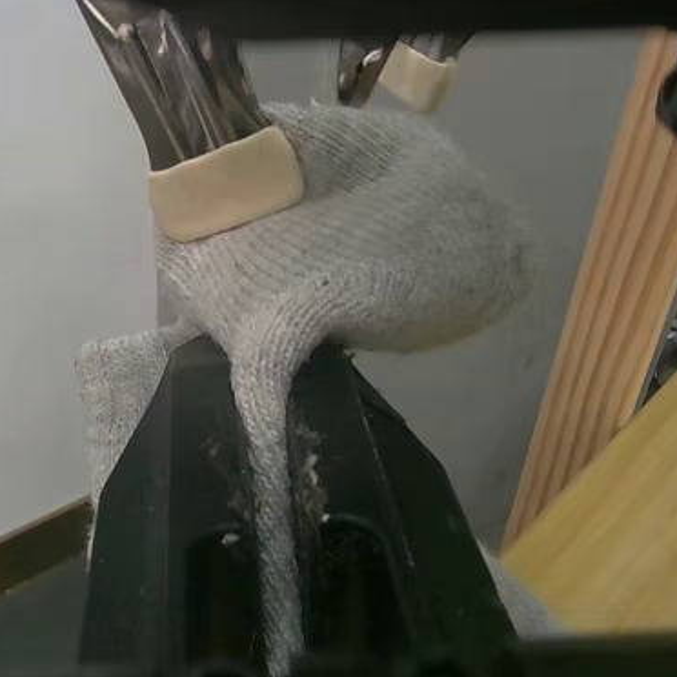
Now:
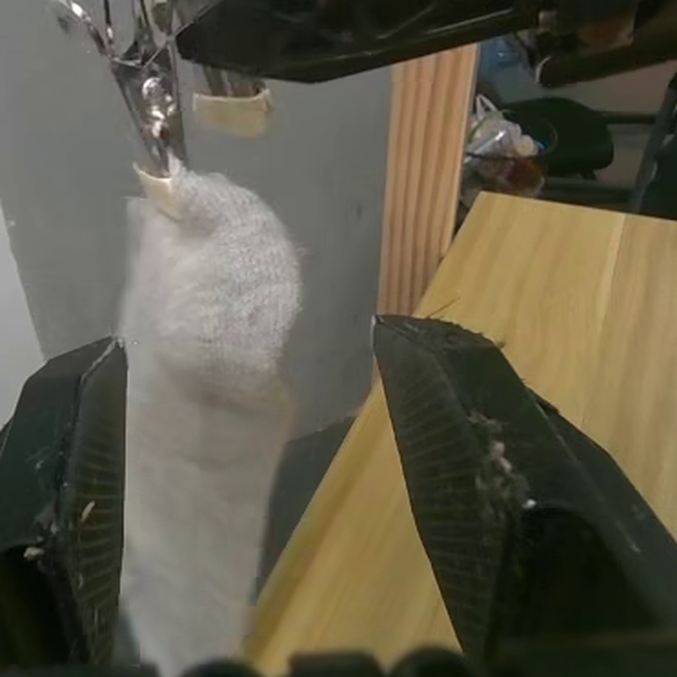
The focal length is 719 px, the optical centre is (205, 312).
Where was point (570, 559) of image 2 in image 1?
on the gripper
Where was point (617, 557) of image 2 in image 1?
on the gripper
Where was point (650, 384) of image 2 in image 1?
out of view
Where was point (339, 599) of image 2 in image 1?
out of view
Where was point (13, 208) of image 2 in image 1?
hidden
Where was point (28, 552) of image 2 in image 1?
on the gripper
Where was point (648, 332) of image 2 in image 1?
out of view
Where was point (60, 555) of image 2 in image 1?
on the gripper
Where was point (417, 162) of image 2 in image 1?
[608, 310]
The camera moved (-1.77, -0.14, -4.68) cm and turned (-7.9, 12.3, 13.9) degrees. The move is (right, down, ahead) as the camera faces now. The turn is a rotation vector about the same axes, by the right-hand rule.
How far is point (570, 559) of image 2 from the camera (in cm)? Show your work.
Same point in image 1: it moves with the camera, so can't triangulate
Depth ≈ 6.4 cm
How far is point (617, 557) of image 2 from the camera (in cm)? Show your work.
Same point in image 1: it moves with the camera, so can't triangulate
Depth ≈ 6.1 cm
